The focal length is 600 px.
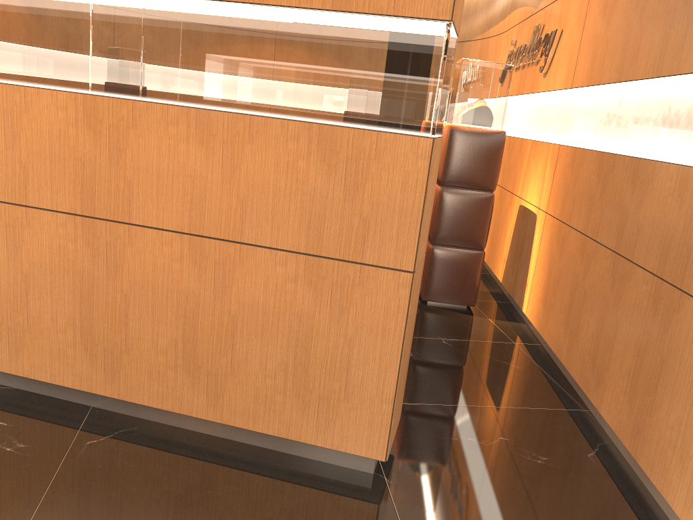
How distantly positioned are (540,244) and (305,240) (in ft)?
9.15

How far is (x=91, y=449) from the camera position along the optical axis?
2.54m

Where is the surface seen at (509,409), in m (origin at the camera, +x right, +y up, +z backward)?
(0.91, -0.84, -3.36)

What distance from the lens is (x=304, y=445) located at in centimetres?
265

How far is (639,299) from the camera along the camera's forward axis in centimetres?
293

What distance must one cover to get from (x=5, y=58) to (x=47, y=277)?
37.3 inches

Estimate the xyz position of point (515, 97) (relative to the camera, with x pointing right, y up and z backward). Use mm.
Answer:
(1709, 1647, -6073)

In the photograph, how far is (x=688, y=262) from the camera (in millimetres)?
2542

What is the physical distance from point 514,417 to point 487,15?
5942 mm

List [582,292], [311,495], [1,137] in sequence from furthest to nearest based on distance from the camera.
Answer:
[582,292] > [1,137] > [311,495]

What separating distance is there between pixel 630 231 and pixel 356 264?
1.63 m

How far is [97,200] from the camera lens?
101 inches

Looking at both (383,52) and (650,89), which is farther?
(650,89)

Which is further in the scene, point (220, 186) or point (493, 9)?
point (493, 9)

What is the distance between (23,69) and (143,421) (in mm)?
1630

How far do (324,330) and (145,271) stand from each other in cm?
82

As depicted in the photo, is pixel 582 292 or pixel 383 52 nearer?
pixel 383 52

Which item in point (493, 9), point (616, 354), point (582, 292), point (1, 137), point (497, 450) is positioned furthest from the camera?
point (493, 9)

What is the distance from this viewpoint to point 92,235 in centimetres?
261

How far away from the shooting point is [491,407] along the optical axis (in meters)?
3.36

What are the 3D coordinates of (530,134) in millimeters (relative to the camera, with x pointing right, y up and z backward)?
(1631, 1111, -5309)

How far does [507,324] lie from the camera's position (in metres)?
4.82

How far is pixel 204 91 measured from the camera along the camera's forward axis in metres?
2.36
